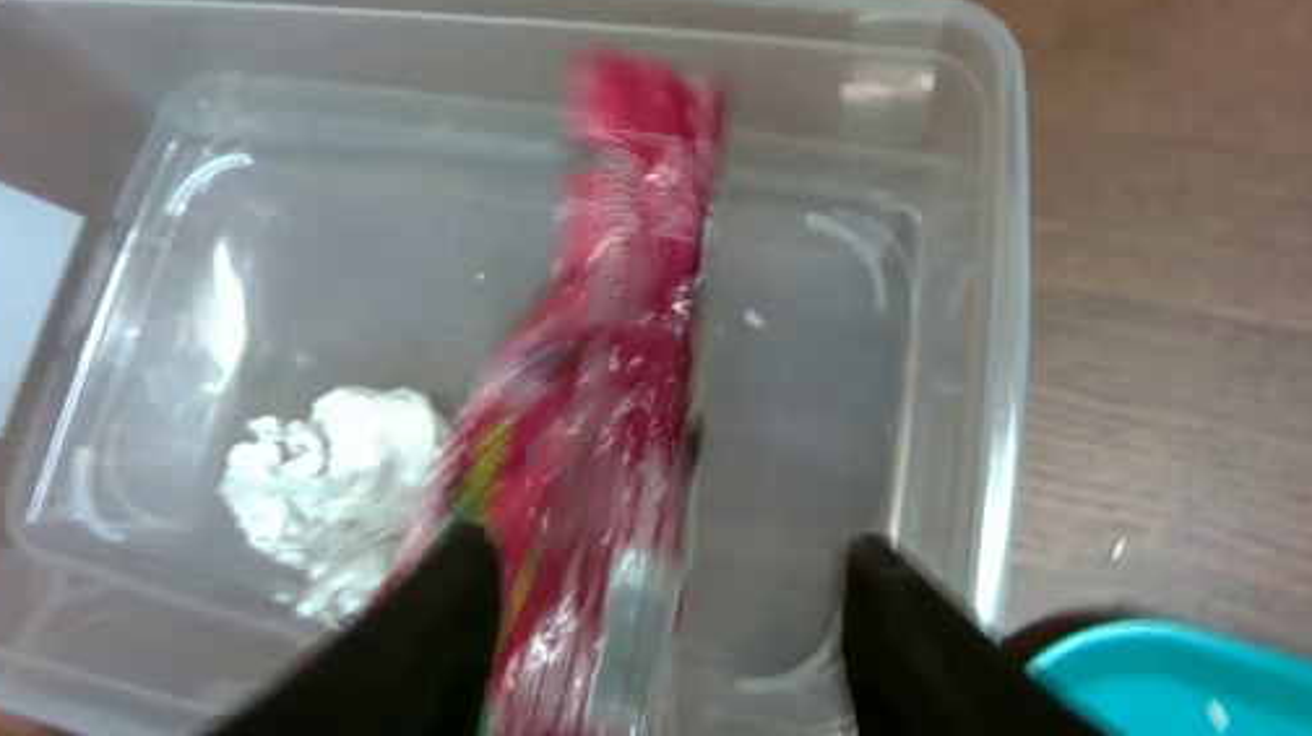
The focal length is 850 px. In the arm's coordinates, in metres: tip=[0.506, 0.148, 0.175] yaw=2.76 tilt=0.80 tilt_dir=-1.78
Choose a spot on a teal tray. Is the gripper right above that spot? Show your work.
Teal tray: at (1159, 680)
Going straight down, the gripper lands at: (768, 563)
Error right in the picture ≈ 0.107 m
Error up in the picture ≈ -0.029 m
Picture right, in the arm's axes = (cos(yaw), sin(yaw)) = (cos(2.76), sin(2.76)) = (-0.928, 0.372)
Picture up, in the arm's axes = (-sin(yaw), cos(yaw)) = (-0.372, -0.928)
Move = error right × picture right + error up × picture up = 0.107 × (-0.928, 0.372) + (-0.029) × (-0.372, -0.928) = (-0.089, 0.067) m
Target = tip + move = (0.506, 0.148) + (-0.089, 0.067) = (0.417, 0.215) m
Length of the move = √((-0.089)² + 0.067²) = 0.111 m
Lined up (within 0.02 m)? 0.111 ≥ 0.02, so no
